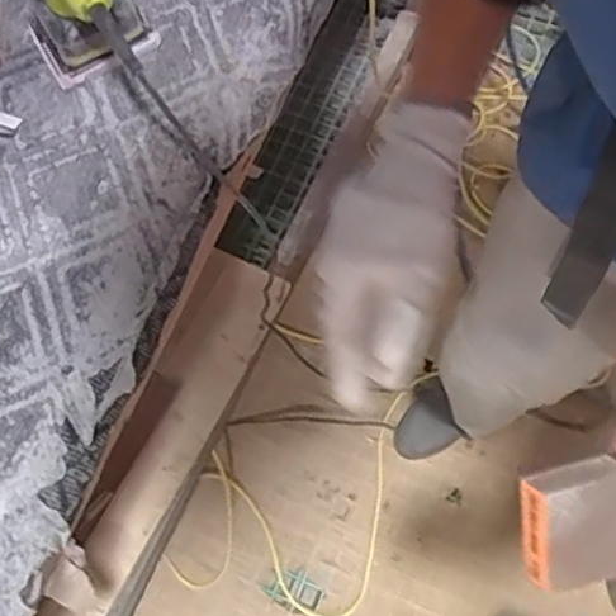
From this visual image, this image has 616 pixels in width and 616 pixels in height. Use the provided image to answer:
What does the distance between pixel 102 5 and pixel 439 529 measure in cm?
105.1

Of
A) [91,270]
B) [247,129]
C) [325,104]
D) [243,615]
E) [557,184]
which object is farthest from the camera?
[325,104]

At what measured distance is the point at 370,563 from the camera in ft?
4.37

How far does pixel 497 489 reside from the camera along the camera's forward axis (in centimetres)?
136.8

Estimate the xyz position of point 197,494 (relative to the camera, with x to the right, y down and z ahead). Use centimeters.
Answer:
(-20.5, 34.4, 135.4)

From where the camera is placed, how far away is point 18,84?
77.3cm

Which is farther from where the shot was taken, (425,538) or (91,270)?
(425,538)

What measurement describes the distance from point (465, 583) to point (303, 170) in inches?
35.49

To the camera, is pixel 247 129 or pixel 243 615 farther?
pixel 243 615

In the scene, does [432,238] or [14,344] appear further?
[14,344]

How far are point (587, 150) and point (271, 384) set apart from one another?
3.259ft

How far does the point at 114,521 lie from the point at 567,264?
2.998 feet

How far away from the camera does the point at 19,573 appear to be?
613 mm

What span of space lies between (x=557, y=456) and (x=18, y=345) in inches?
40.77

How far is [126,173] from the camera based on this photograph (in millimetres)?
720

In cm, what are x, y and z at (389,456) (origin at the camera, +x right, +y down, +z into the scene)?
(15.1, 27.7, 138.2)

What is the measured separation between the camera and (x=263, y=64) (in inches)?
30.29

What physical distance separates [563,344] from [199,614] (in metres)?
0.89

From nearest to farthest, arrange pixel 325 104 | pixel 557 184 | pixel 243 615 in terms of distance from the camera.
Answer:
pixel 557 184, pixel 243 615, pixel 325 104

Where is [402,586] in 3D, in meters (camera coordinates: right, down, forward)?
(0.166, 0.493, 1.317)

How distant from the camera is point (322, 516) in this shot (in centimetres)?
136.2

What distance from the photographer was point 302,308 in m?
1.46

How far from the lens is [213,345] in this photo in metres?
1.31
